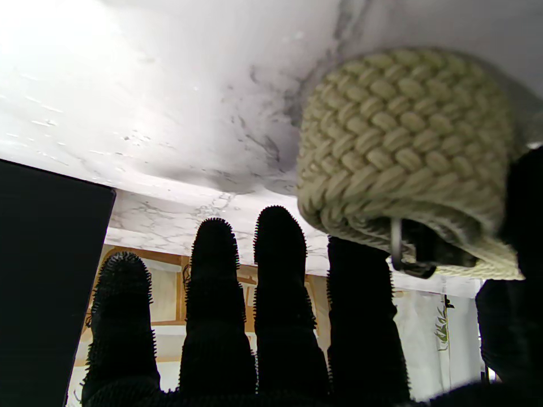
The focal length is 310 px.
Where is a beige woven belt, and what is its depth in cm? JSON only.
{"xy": [413, 146], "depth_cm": 5.9}
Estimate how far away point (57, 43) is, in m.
0.07
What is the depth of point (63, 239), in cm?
15.7
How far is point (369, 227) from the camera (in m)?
0.07
